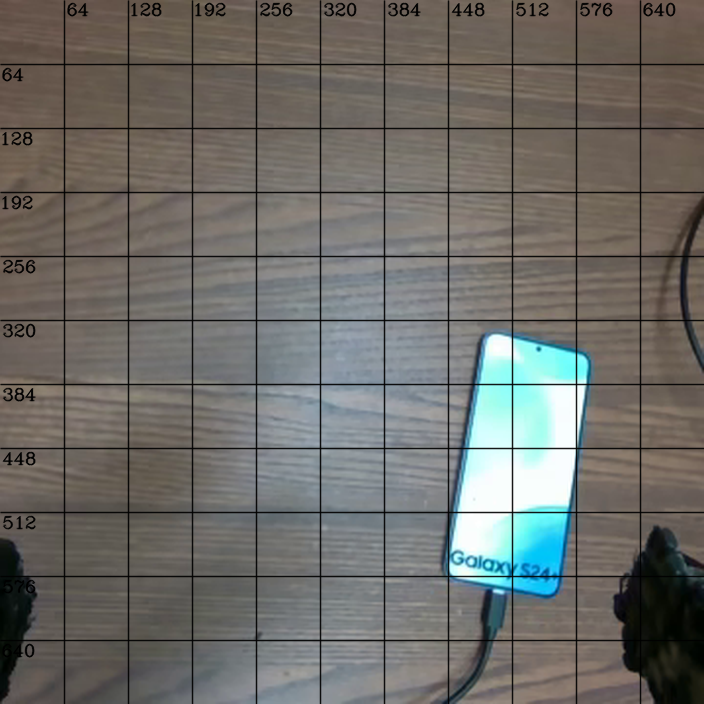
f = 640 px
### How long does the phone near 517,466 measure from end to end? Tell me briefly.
About 158 mm.

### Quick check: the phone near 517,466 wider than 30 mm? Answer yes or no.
Yes

